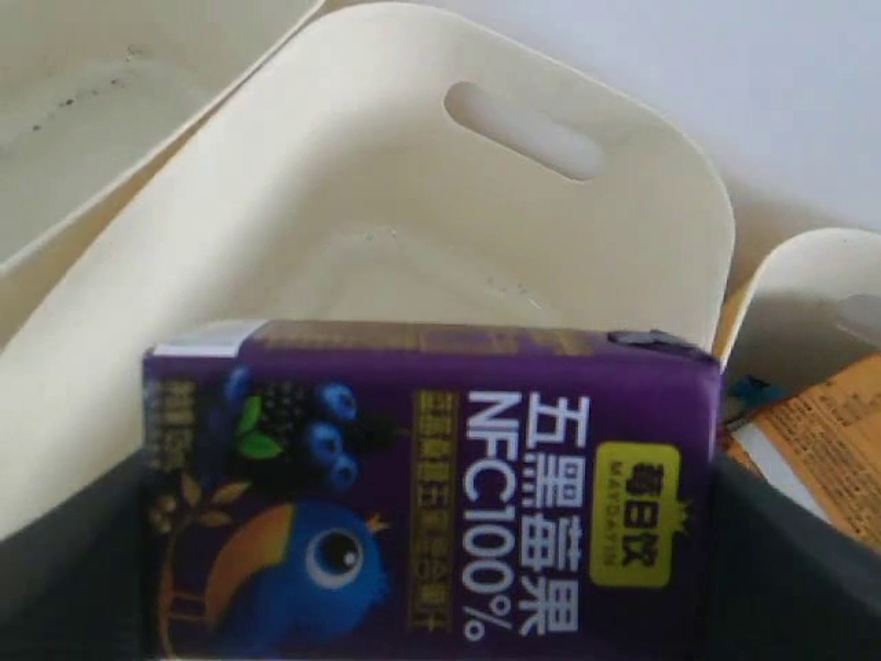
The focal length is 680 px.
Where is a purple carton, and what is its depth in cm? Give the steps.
Position in the image: (368, 489)
Endpoints: (146, 490), (708, 490)
Size in the image = 708 - 146 = 562 px
True size ≈ 6.7 cm
Depth = focal length * true size / size in the image = 680 * 6.7 / 562 = 8.1 cm
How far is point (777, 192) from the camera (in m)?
0.276
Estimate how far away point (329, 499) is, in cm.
7.9
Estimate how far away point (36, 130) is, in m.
0.381
